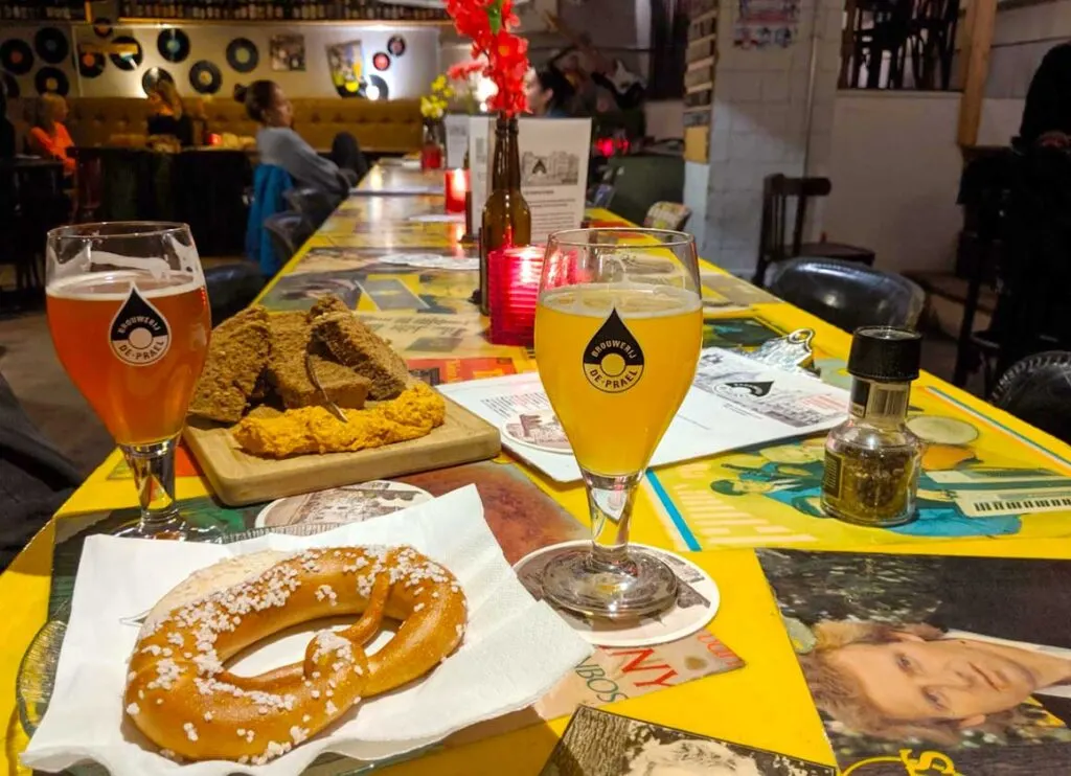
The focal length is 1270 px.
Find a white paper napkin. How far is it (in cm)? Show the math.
Position in the image: (372, 726)
Endpoints: (55, 675), (583, 640)
Apparent size = sqrt((583 - 55)**2 + (675 - 640)**2) = 529 px
Physical size ~ 20.9 cm
Depth = focal length * physical size / apparent size = 1270 * 20.9 / 529 = 50.2 cm
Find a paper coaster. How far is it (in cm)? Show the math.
Position in the image: (643, 628)
Endpoints: (518, 578), (716, 612)
Apparent size = sqrt((716 - 518)**2 + (612 - 578)**2) = 201 px
Physical size ~ 9.1 cm
Depth = focal length * physical size / apparent size = 1270 * 9.1 / 201 = 57.5 cm
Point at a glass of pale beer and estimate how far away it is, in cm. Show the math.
Position in the image: (616, 393)
Endpoints: (610, 618), (622, 229)
Apparent size = sqrt((622 - 610)**2 + (618 - 229)**2) = 389 px
Physical size ~ 17.5 cm
Depth = focal length * physical size / apparent size = 1270 * 17.5 / 389 = 57.1 cm
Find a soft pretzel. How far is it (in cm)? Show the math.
Position in the image: (308, 685)
Endpoints: (128, 708), (458, 586)
Apparent size = sqrt((458 - 128)**2 + (708 - 586)**2) = 352 px
Physical size ~ 13.7 cm
Depth = focal length * physical size / apparent size = 1270 * 13.7 / 352 = 49.4 cm
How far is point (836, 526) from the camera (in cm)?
67.4
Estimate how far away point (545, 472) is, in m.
0.730
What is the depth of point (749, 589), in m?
0.603
